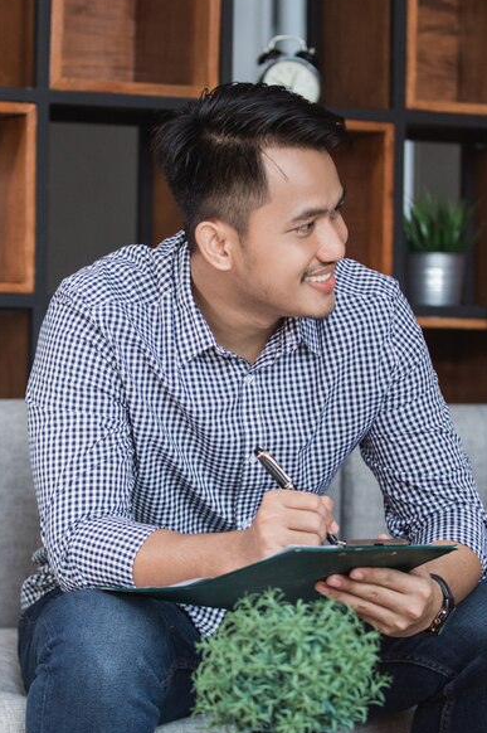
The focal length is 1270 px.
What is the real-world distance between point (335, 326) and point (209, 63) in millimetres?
927

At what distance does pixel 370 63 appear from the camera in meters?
2.73

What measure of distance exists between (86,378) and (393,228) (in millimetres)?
1172

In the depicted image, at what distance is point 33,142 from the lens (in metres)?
2.46

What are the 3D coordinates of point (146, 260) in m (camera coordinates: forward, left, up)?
(1.83, 0.14, 0.15)

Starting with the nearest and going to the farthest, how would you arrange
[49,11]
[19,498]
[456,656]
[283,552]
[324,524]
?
[283,552] < [324,524] < [456,656] < [19,498] < [49,11]

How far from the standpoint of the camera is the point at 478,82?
2940 millimetres

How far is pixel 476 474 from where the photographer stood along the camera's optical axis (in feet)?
7.41

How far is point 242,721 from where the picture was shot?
0.98m

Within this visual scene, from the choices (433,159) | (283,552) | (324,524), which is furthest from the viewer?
(433,159)

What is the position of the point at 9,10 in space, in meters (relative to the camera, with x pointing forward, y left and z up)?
(2.63, 0.49, 0.74)

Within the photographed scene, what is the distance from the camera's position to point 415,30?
2.74 metres

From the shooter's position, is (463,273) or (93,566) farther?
(463,273)

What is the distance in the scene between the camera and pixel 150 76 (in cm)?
280

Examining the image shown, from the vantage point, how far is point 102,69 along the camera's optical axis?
2801mm

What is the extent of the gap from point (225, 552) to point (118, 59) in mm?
1696

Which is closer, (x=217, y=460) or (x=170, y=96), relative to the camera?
(x=217, y=460)

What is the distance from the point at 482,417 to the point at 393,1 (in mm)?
939

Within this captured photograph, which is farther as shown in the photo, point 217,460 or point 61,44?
point 61,44

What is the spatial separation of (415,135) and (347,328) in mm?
1183

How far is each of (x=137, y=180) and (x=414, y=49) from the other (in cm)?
67

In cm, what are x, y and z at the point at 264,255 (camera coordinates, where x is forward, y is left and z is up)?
(171, -3, 15)

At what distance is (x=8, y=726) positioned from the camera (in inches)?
62.1
